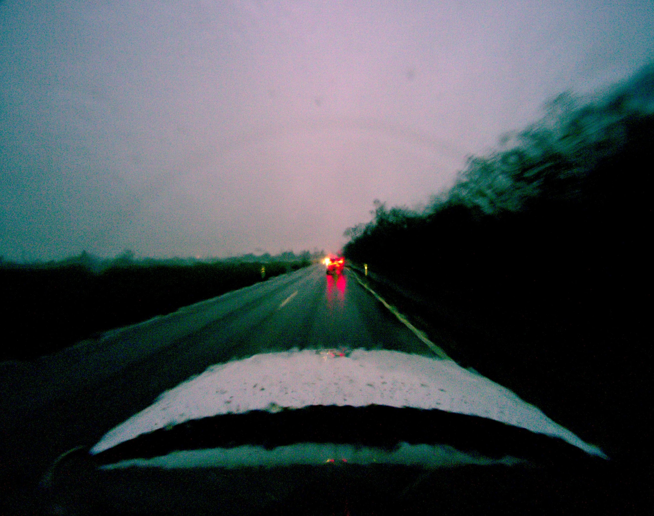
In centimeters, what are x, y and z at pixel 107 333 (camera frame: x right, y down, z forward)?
(-533, 181, 583)

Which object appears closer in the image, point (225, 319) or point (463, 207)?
point (225, 319)

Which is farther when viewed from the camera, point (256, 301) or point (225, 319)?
point (256, 301)

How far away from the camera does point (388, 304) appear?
780 cm

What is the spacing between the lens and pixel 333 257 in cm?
2403

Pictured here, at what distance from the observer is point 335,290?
934 inches

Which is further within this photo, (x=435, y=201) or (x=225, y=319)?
(x=435, y=201)

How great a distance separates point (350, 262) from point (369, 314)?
17523 millimetres

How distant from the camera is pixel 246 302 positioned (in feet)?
29.0

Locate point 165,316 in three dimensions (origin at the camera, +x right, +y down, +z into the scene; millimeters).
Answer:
(-5033, 1794, 7420)

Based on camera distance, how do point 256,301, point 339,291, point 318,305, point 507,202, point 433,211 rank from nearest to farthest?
point 318,305
point 256,301
point 507,202
point 433,211
point 339,291

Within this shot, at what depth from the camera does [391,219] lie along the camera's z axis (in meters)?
30.0

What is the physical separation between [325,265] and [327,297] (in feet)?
47.6

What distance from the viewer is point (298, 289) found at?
1154 centimetres

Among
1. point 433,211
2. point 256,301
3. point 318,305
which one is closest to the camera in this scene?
point 318,305

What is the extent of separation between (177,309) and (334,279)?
16.3 meters

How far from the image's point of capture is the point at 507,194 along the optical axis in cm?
1022

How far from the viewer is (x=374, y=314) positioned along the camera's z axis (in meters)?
6.43

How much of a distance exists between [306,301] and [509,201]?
10151 millimetres

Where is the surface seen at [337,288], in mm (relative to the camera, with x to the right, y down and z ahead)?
(579, 3024, 23812)

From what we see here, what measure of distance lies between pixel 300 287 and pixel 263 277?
10386 millimetres

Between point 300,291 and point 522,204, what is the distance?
10.1 metres

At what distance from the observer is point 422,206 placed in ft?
67.2
